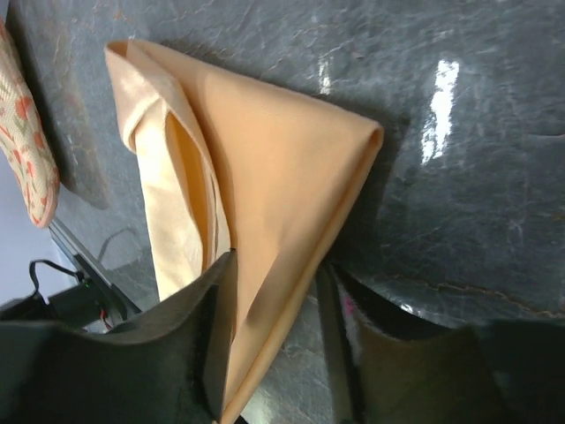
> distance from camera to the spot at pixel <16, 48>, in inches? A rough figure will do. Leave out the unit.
17
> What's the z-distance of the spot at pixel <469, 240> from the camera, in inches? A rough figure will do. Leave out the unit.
4
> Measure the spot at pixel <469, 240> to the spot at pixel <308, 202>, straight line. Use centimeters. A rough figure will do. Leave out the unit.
6
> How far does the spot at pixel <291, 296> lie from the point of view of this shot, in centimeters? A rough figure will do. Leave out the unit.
15
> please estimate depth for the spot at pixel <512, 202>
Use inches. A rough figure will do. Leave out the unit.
4
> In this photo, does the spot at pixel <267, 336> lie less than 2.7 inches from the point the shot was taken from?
no
